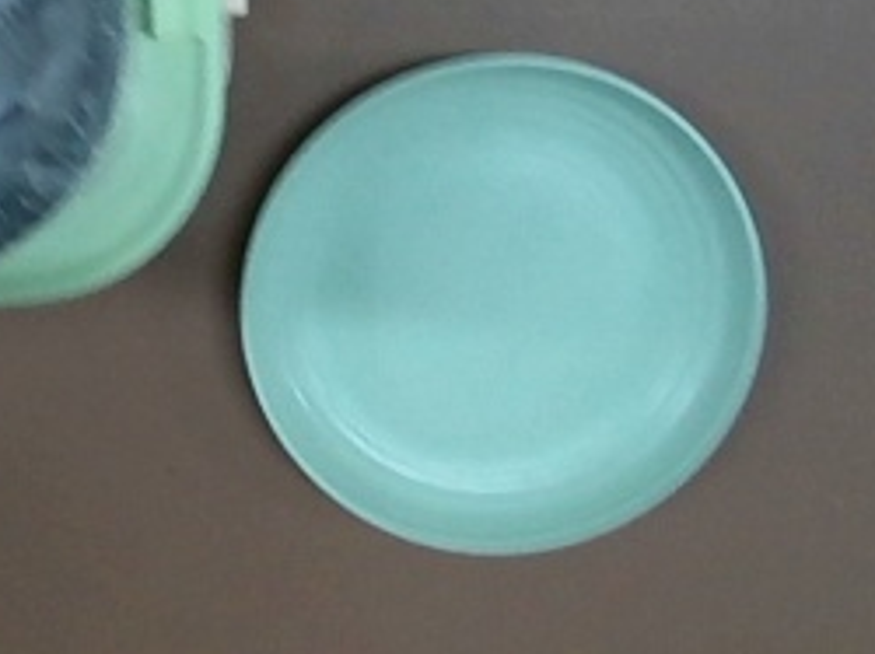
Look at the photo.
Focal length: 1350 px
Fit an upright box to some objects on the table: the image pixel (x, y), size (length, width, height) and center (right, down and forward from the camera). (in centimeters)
light green plate: [491, 302]; [19.4, 19.3, 1.6]; [2.3, -0.7, 53.8] cm

